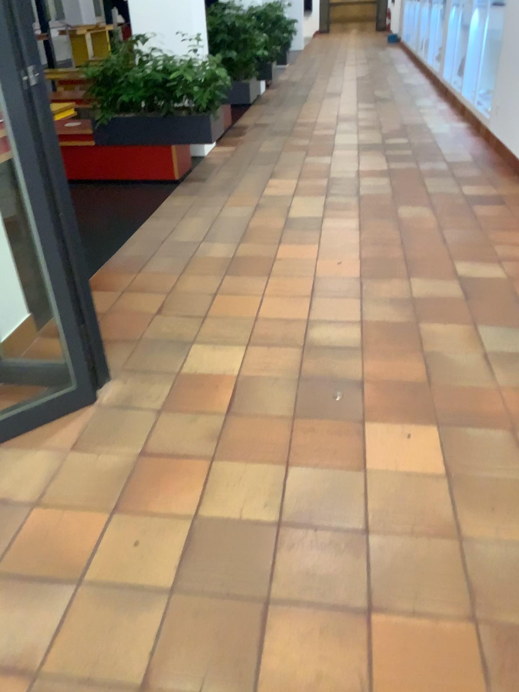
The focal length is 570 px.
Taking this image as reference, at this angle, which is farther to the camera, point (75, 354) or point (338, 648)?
point (75, 354)

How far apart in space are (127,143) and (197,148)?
1.90 feet

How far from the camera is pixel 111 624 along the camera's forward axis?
1.42m

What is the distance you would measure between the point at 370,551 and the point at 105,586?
28.5 inches

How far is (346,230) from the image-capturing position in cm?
381

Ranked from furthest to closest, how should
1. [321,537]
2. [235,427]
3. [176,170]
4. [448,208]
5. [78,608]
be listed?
[176,170]
[448,208]
[235,427]
[321,537]
[78,608]

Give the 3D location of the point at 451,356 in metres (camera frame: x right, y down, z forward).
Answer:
(0.82, 0.08, 2.43)

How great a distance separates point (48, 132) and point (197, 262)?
5.36ft

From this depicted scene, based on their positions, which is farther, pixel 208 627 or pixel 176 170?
pixel 176 170

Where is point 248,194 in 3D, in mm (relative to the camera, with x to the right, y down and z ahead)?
(-77, -1154, 4582)

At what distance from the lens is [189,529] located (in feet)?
5.50

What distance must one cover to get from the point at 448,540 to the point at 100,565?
3.20ft

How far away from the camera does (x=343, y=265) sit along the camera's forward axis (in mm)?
3309

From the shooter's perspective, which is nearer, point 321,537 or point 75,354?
point 321,537

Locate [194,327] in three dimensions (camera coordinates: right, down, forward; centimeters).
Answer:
(-30, -5, 273)

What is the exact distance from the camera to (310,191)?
15.0 feet

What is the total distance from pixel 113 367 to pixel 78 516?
2.68 ft

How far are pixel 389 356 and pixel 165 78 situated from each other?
311 cm

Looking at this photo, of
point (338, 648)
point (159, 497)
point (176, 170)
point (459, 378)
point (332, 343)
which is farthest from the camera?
point (176, 170)

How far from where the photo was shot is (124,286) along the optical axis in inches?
124

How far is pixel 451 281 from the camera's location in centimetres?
308

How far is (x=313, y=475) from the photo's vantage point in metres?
1.85

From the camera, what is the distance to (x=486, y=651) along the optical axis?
1330 mm
